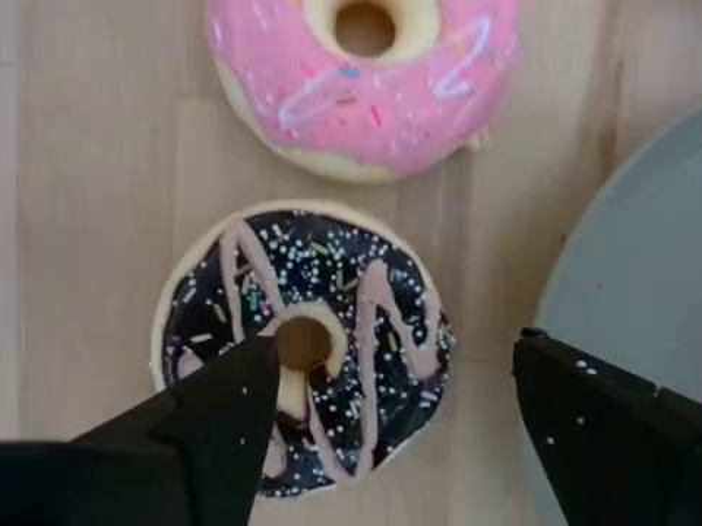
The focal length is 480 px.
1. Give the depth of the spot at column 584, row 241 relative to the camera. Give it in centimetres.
13.6 centimetres
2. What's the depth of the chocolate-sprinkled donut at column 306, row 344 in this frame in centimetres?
12.8 centimetres
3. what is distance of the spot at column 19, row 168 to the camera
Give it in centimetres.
13.7 centimetres
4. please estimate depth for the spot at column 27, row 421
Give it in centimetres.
14.2 centimetres
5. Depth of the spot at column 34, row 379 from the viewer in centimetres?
14.1 centimetres
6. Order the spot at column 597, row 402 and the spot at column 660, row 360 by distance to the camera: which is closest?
The spot at column 597, row 402
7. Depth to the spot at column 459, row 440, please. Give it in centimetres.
15.0 centimetres
